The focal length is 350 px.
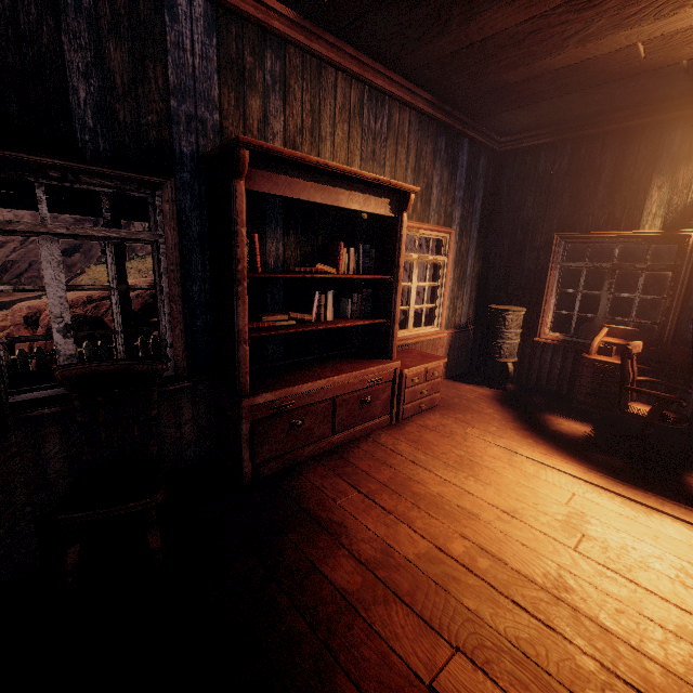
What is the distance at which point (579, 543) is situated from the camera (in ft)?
8.23

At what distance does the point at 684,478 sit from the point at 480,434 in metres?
1.88

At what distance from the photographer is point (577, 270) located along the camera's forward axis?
13.4m

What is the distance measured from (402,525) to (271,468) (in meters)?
1.25

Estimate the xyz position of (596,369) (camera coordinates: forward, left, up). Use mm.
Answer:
(4512, -3250, -303)

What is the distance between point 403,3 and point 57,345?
12.3 feet

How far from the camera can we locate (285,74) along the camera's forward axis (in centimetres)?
311

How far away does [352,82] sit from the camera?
360cm

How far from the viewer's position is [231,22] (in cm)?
274

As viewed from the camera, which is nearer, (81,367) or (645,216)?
(81,367)

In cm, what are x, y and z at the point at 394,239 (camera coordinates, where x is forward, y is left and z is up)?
(381, -53, 117)

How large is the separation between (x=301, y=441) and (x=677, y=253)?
5.12 meters

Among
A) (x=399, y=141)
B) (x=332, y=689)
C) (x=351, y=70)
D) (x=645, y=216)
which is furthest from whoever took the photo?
(x=645, y=216)

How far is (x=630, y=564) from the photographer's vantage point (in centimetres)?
234

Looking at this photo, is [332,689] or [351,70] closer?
[332,689]

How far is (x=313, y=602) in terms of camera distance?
6.49 feet

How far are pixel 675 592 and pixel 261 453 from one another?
9.74ft

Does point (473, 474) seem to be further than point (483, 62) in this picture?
No

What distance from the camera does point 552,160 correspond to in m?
5.19

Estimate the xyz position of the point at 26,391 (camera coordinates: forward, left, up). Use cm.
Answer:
(235, 217, -30)

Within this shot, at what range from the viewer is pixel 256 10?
2756 millimetres

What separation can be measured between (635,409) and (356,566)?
3.52 meters

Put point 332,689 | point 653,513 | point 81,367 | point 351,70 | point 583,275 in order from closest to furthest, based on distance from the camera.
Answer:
point 332,689 → point 81,367 → point 653,513 → point 351,70 → point 583,275
